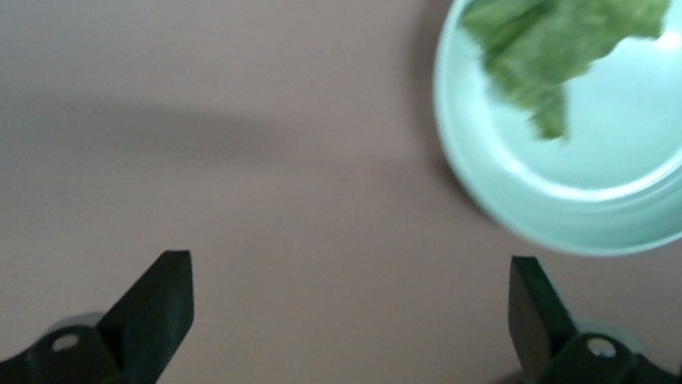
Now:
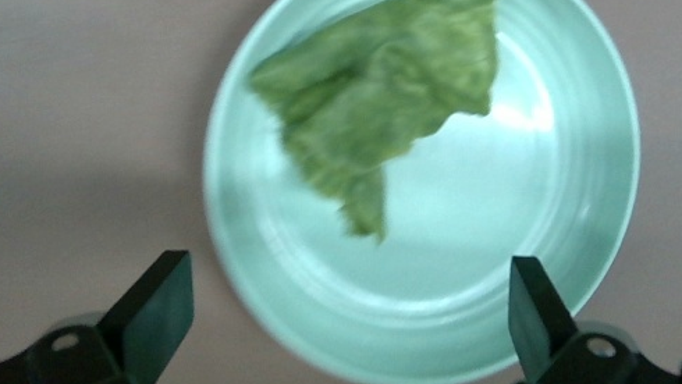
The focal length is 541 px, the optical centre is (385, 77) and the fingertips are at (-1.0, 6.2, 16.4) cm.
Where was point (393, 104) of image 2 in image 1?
[576, 33]
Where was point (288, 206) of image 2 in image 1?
[491, 116]
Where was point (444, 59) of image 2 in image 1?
out of view
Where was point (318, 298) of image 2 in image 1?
[516, 186]
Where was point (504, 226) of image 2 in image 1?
[667, 131]
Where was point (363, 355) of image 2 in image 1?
[553, 229]
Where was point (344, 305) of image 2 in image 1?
[533, 192]
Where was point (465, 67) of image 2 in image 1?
[642, 0]
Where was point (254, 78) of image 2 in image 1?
[465, 18]
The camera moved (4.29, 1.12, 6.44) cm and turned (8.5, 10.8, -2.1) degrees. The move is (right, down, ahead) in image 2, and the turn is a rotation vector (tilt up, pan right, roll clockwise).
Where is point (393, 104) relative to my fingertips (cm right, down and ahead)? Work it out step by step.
Match in image 1: (576, 33)
Lens distortion: small
With the camera's turn undone = (576, 33) rotated by (-8.5, -10.8, 2.1) degrees = (467, 119)
Shift in x = 467 - 393 = 74 px
Pixels from centre = 467 - 385 = 82 px
Depth = (focal length * move right - pixels from centre * move ahead) / shift = (541 * 4.29 - 82 * 6.44) / 74 = (2320.89 - 528.08) / 74 = 1792.81 / 74 = 24.2 cm
Right of the camera = (x - centre x) * depth / focal length = (393 - 385) * 24.2 / 541 = 0.4 cm
Down from the camera = (y - centre y) * depth / focal length = (104 - 77) * 24.2 / 541 = 1.2 cm
Offset = (right, down, depth) - fingertips = (0.4, 1.2, 24.2) - (-1.0, 6.2, 16.4) = (1.4, -5.0, 7.8) cm
Between the fingers? no
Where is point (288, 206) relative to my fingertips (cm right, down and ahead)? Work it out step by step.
Match in image 1: (491, 116)
Lens distortion: small
With the camera's turn undone = (491, 116) rotated by (-8.5, -10.8, 2.1) degrees = (386, 199)
Shift in x = 386 - 288 = 98 px
Pixels from centre = 386 - 385 = 1 px
Depth = (focal length * move right - pixels from centre * move ahead) / shift = (541 * 4.29 - 1 * 6.44) / 98 = (2320.89 - 6.44) / 98 = 2314.45 / 98 = 23.6 cm
Right of the camera = (x - centre x) * depth / focal length = (288 - 385) * 23.6 / 541 = -4.2 cm
Down from the camera = (y - centre y) * depth / focal length = (206 - 77) * 23.6 / 541 = 5.6 cm
Offset = (right, down, depth) - fingertips = (-4.2, 5.6, 23.6) - (-1.0, 6.2, 16.4) = (-3.2, -0.6, 7.2) cm
Between the fingers? no
